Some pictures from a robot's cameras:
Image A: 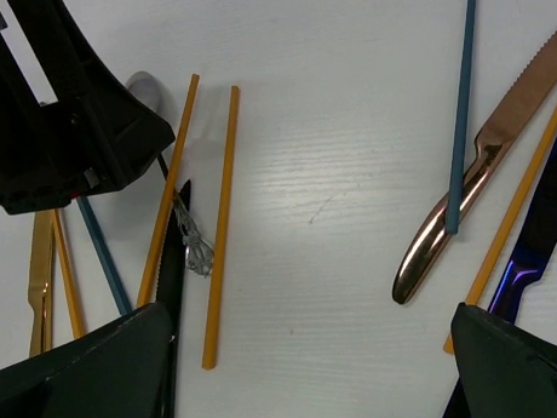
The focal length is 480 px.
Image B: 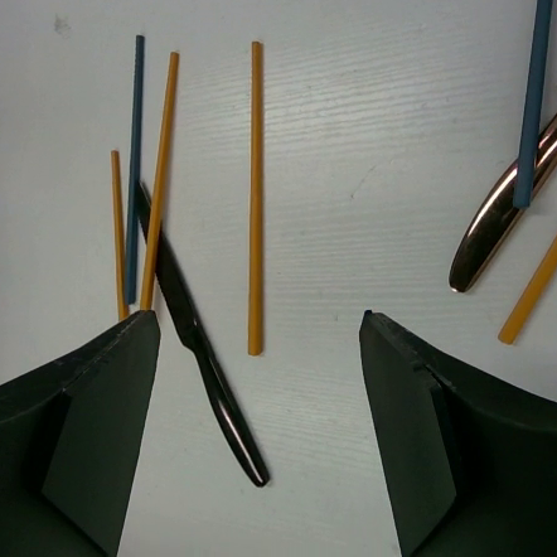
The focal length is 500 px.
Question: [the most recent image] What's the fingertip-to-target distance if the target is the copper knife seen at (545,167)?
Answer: Around 16 centimeters, I'd say.

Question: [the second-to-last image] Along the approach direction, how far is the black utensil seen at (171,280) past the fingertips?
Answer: Roughly 11 centimeters ahead of the tips.

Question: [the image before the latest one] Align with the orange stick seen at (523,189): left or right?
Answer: Right!

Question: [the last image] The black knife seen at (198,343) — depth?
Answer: The depth is 33 centimeters.

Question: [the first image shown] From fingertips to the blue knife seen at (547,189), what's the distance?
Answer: roughly 18 centimeters

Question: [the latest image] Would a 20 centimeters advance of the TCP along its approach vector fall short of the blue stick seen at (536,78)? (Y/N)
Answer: N.

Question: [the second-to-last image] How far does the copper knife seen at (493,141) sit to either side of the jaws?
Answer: Approximately 10 centimeters to the right.

